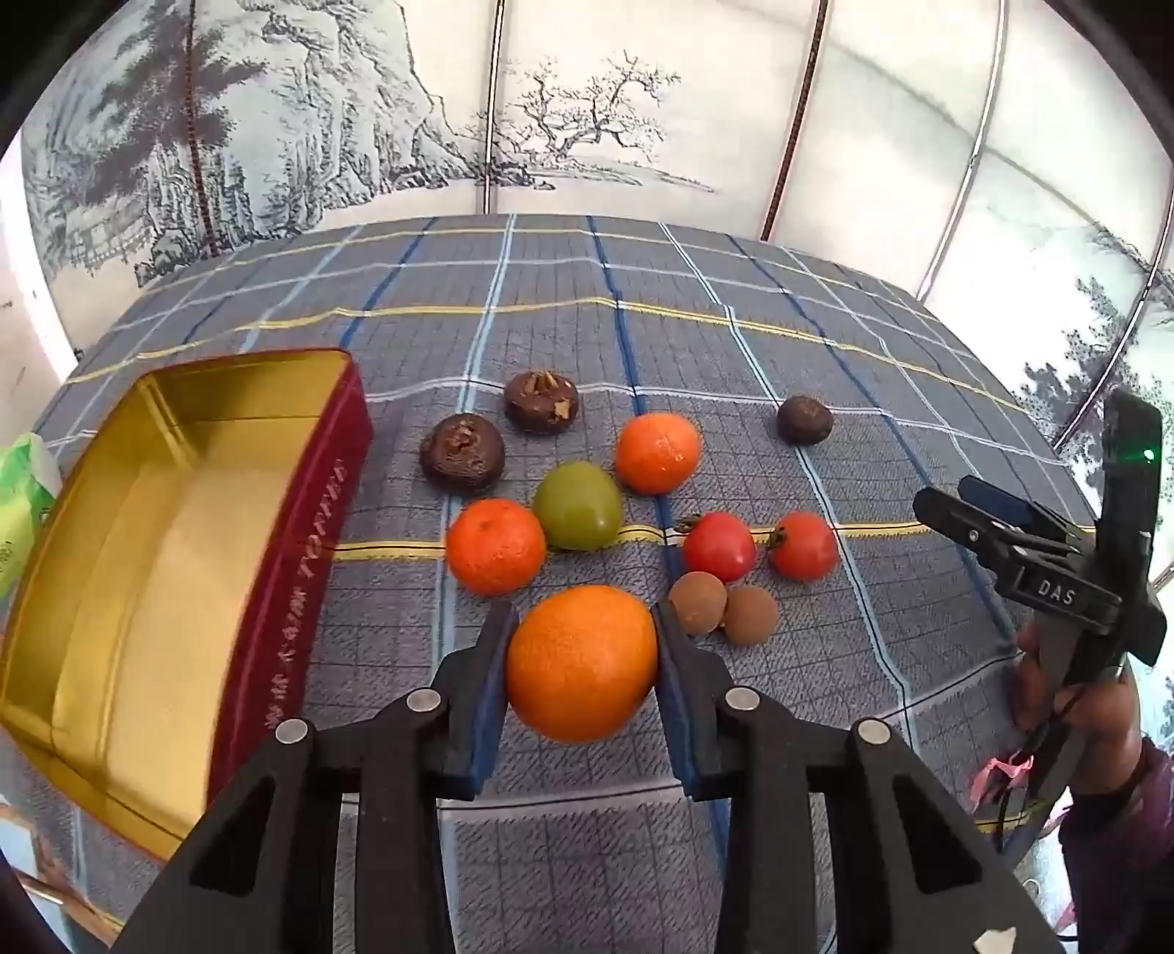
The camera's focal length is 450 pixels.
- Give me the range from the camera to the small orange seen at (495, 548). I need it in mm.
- 162 mm
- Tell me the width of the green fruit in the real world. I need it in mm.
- 36 mm
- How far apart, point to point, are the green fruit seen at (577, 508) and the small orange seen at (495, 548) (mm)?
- 37 mm
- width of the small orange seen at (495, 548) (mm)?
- 38 mm
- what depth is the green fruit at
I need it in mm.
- 178 mm
